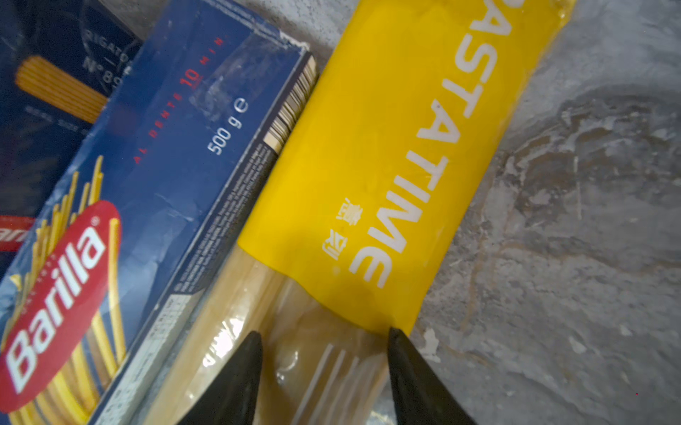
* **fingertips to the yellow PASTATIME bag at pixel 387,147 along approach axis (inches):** 1.1
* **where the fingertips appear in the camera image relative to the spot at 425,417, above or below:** above
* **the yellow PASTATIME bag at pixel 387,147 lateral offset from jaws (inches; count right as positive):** 0.9
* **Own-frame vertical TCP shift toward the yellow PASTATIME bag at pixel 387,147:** up
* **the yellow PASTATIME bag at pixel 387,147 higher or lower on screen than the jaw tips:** higher
